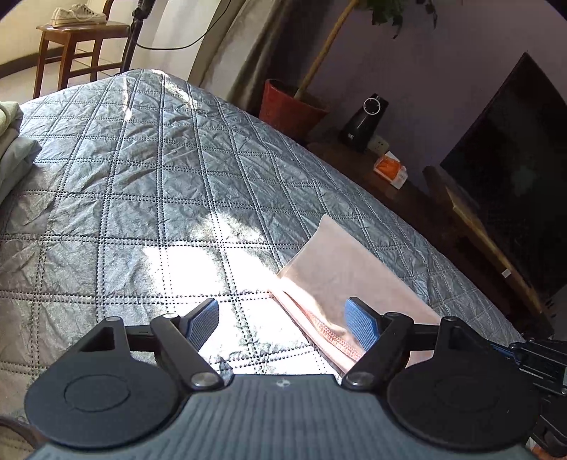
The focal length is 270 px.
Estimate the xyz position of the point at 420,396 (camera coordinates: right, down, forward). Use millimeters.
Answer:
(33, 37, 48)

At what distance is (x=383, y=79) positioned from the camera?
0.954m

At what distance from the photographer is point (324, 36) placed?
3.057ft

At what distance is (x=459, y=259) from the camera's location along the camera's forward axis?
816mm

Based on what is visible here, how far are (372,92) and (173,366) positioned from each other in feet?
4.123

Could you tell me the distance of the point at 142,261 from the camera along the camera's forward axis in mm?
175

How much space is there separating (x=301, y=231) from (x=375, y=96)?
2.818 ft

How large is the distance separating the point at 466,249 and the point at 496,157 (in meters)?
0.381

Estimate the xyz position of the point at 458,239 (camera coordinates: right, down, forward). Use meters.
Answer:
(0.652, -0.004, 0.813)

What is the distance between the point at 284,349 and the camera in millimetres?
183

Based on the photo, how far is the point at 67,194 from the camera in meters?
0.173

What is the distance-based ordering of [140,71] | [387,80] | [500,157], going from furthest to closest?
[387,80] → [500,157] → [140,71]

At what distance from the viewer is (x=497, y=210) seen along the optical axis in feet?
2.674

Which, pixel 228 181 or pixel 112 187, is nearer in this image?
pixel 112 187

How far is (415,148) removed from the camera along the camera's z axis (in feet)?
3.505

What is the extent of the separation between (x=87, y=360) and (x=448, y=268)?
50.0 cm

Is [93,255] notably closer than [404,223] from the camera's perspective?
Yes

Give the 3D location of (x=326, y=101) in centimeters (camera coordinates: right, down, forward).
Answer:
(20.7, -64.8, 109.7)

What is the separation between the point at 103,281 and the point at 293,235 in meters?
0.184

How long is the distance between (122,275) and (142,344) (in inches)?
3.90

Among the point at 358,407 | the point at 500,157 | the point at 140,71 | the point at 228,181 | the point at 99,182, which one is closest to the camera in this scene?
the point at 358,407

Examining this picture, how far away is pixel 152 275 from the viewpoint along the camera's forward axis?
6.77 inches

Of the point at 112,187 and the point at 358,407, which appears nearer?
the point at 358,407
